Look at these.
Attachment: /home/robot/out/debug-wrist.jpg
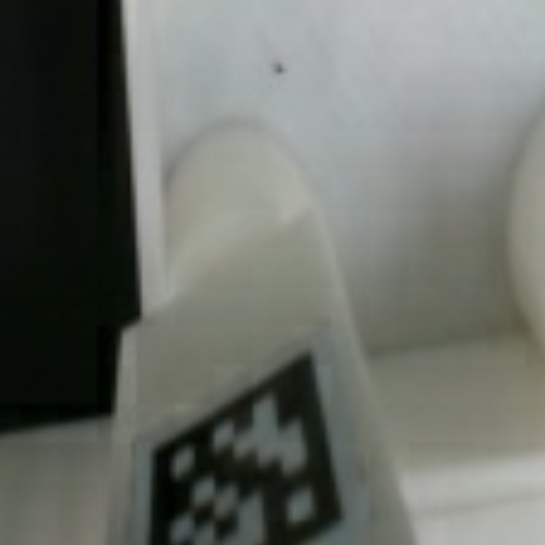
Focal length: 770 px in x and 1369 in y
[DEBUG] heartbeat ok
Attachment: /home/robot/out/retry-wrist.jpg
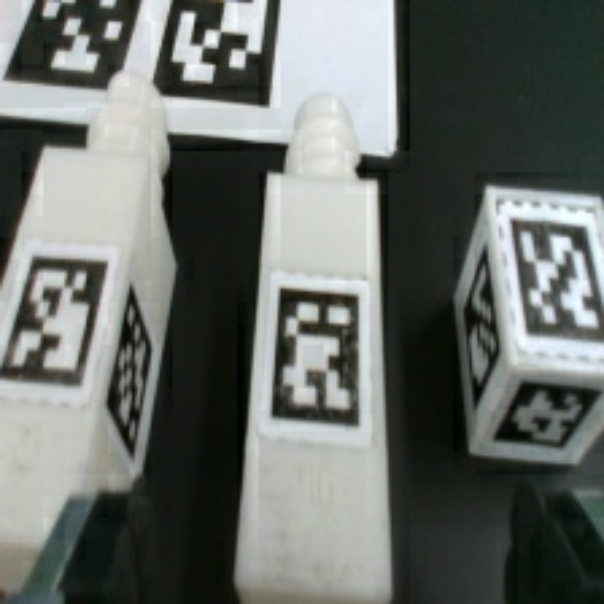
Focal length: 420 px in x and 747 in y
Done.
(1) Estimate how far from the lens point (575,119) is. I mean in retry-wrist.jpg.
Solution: The camera is 16.5cm from point (575,119).
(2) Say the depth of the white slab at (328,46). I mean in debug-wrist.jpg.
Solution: The depth is 13.9cm.
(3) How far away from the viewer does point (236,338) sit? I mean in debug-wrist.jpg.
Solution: Looks like 10.0cm.
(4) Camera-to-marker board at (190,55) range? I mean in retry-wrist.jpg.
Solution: Depth: 17.7cm.
